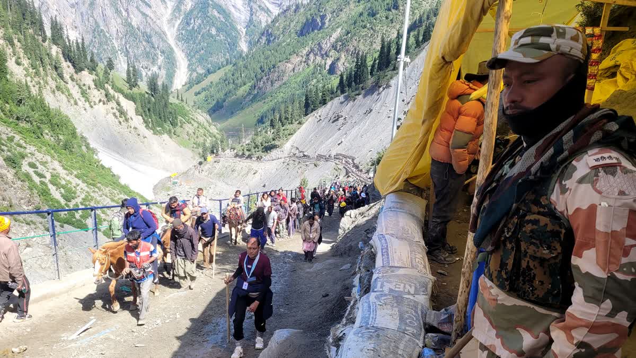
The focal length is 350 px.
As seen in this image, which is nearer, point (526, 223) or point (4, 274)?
point (526, 223)

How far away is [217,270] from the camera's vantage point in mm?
9289

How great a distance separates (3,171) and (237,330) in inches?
1120

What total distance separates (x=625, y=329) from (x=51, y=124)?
58718 millimetres

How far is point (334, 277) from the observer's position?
8609 millimetres

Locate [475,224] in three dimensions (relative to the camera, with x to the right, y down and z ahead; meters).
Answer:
(0.90, 0.26, 2.00)

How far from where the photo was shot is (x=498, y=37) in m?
2.66

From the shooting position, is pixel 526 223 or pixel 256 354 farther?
pixel 256 354

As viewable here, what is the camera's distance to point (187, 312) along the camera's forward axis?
276 inches

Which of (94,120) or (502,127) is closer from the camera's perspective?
(502,127)

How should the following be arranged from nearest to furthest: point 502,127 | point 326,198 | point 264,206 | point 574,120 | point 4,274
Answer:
point 574,120 → point 4,274 → point 502,127 → point 264,206 → point 326,198

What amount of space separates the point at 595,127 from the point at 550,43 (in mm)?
358

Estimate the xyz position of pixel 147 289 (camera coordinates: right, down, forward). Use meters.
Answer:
(-3.08, 2.00, 6.30)

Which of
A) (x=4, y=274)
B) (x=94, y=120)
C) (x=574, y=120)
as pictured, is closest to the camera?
(x=574, y=120)

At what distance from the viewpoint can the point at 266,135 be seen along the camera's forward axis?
78.1m

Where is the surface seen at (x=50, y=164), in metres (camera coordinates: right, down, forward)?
(-25.54, -1.36, 33.25)

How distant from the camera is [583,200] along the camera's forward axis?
1.10 m

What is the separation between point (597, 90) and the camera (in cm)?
439

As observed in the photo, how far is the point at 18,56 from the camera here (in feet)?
196

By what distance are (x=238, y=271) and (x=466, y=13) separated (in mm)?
4449

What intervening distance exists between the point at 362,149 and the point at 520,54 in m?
49.5

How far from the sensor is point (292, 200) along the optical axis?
1842cm

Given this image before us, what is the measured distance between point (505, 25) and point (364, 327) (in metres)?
2.56
